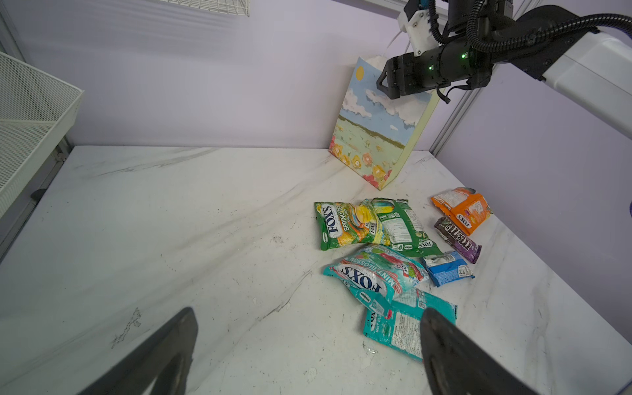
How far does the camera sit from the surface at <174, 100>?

0.545 m

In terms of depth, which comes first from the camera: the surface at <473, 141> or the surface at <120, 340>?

The surface at <120, 340>

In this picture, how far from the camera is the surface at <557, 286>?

0.544 m

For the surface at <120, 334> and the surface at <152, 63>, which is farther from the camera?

The surface at <152, 63>

